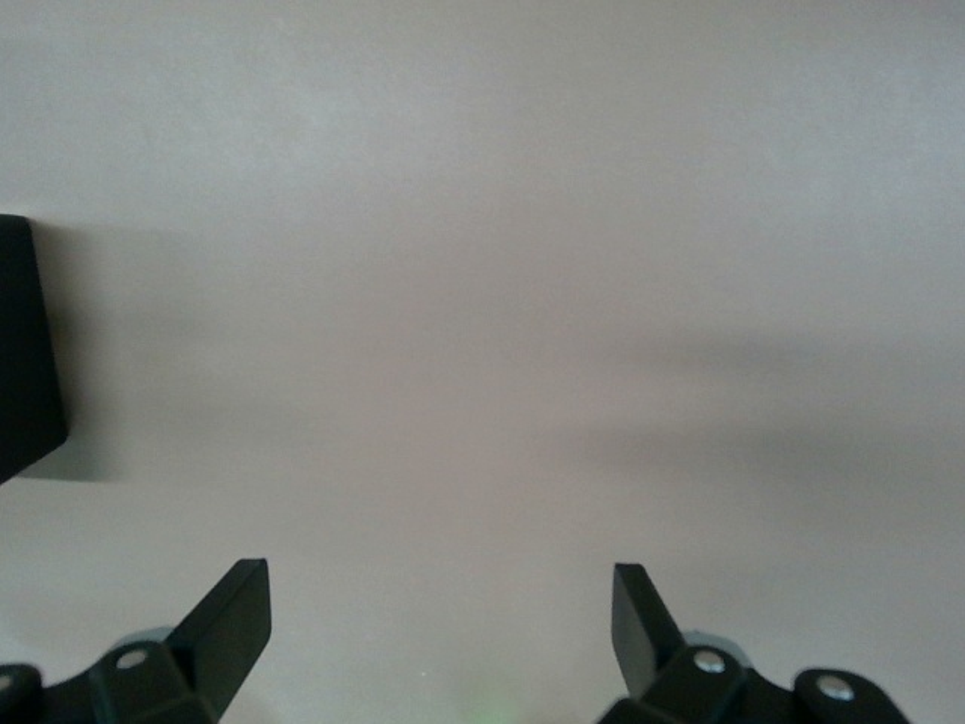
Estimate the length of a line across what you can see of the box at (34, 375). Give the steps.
Actual size: about 19.6 cm
Endpoints: (34, 249), (34, 463)
Size in the image = 463 - 249 = 214 px
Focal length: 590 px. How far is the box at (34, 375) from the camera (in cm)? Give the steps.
Distance = focal length * actual size / size in the image = 590 * 19.6 / 214 = 54.0 cm
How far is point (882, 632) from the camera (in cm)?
56.6
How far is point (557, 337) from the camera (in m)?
0.514
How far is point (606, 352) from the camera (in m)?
0.515
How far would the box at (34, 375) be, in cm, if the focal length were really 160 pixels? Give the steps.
Distance = focal length * actual size / size in the image = 160 * 19.6 / 214 = 14.7 cm
